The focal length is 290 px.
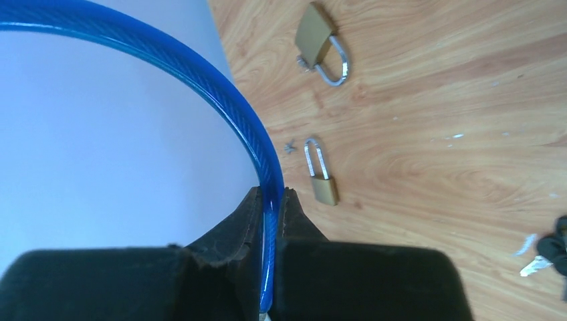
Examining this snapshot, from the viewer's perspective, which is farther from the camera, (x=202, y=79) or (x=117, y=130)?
(x=117, y=130)

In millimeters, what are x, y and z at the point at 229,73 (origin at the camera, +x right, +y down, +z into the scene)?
(-139, -231, 773)

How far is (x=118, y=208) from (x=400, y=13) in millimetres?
694

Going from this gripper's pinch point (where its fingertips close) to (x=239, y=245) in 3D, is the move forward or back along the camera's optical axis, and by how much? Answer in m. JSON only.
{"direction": "back", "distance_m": 0.073}

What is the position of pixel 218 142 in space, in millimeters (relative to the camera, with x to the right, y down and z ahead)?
(-166, -43, 773)

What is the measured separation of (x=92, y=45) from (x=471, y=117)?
748mm

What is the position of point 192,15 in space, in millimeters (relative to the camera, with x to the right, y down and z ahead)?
(-227, -370, 734)

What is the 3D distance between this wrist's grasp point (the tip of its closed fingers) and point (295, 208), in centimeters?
4.2

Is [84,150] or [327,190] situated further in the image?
[84,150]

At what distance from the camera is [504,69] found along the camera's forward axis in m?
0.211

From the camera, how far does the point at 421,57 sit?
0.264 meters

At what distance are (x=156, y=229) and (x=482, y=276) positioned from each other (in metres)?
0.672

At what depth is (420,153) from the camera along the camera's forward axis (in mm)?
301

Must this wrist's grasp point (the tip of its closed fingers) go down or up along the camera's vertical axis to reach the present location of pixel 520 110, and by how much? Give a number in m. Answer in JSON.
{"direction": "up", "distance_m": 0.054}

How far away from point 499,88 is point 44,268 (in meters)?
0.277

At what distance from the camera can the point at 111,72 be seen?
66.3 centimetres

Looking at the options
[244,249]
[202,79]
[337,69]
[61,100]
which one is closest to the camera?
[244,249]

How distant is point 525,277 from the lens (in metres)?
0.248

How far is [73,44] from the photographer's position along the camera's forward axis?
63.0cm

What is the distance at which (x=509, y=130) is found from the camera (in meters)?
0.221

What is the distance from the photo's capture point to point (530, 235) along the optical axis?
23.4 cm

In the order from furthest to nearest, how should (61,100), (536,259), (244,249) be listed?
1. (61,100)
2. (536,259)
3. (244,249)

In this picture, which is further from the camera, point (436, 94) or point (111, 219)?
point (111, 219)

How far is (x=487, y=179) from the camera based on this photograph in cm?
24.9

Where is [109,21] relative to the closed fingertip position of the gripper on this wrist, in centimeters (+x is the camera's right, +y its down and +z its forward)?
(-4.9, -6.2, -5.8)

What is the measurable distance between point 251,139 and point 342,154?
317 mm

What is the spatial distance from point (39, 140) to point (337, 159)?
2.069 ft
